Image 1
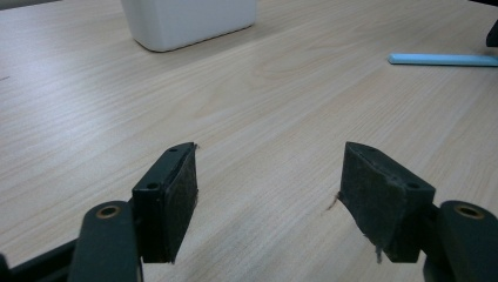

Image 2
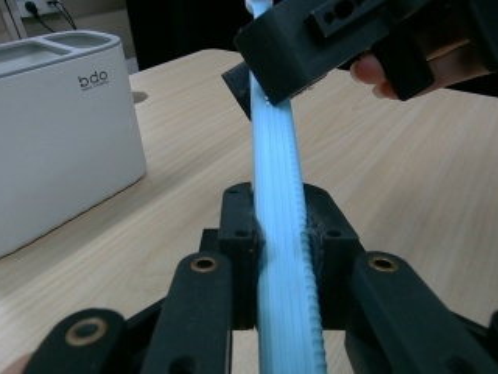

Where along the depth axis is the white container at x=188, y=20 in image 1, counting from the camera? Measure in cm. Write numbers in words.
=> twenty-five centimetres
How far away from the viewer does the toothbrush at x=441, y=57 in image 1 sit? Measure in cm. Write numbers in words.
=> twenty-five centimetres
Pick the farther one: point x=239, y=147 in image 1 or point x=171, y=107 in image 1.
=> point x=171, y=107 in image 1
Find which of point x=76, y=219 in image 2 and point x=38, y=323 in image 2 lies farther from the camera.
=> point x=76, y=219 in image 2
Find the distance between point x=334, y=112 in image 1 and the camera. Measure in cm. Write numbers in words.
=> twenty centimetres
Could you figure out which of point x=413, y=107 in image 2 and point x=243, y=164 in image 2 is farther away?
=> point x=413, y=107 in image 2
